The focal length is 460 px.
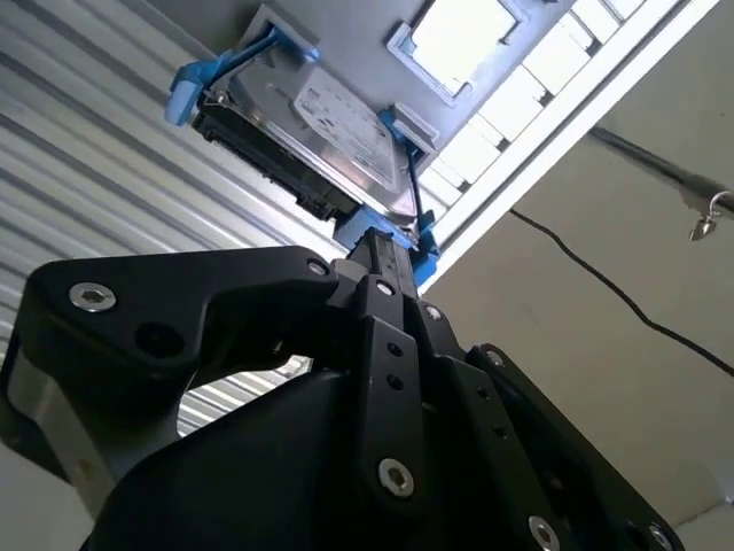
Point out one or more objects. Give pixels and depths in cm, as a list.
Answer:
- disk [332,121]: 21.6 cm

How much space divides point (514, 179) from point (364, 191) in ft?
0.635

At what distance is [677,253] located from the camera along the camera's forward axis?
50.83 inches

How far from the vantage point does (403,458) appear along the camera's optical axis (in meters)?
0.069

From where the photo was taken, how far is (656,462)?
73.64 inches

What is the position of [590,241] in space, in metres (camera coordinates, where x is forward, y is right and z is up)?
(1.273, 0.634, 0.089)

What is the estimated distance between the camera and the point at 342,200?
18.0cm

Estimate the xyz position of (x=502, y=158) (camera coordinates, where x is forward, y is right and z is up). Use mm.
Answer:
(333, 101, 84)

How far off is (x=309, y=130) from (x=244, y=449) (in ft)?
0.483

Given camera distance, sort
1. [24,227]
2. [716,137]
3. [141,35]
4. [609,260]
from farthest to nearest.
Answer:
[609,260], [716,137], [24,227], [141,35]

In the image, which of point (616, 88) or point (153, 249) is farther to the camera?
point (153, 249)

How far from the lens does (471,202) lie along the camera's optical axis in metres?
0.353

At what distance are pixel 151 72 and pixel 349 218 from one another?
21.4cm

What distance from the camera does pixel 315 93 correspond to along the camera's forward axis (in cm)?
23.1

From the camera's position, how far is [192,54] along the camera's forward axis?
295 mm

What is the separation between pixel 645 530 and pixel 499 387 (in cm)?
3.8

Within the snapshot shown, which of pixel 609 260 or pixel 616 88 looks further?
pixel 609 260

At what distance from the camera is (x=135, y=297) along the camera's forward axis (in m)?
0.076
